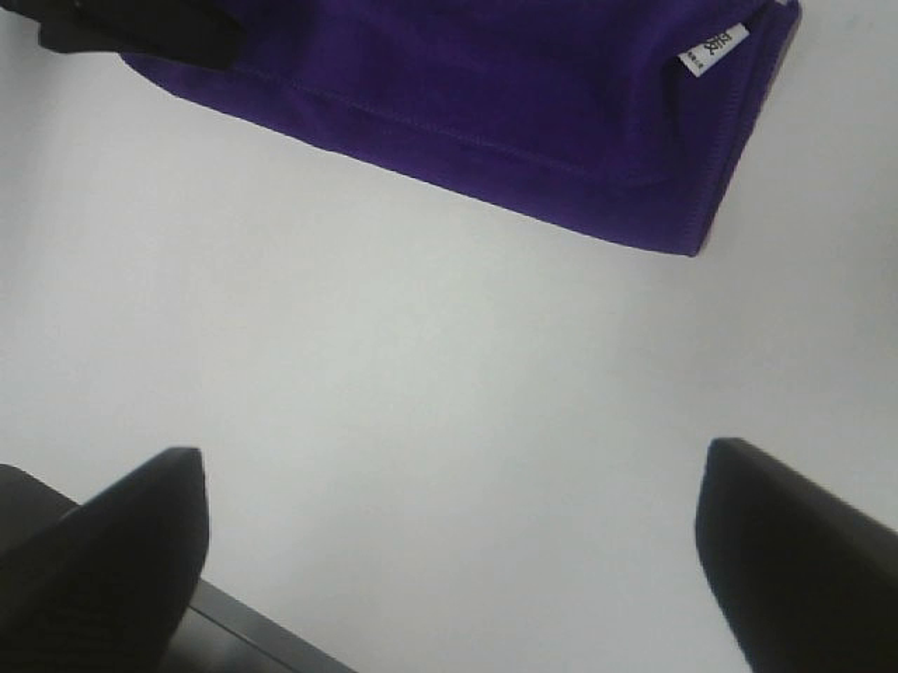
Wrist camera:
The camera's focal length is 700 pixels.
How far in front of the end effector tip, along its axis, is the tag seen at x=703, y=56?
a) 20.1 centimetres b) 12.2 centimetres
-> a
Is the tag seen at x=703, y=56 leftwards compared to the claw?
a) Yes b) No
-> b
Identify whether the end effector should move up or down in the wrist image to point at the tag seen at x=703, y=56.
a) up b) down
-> a
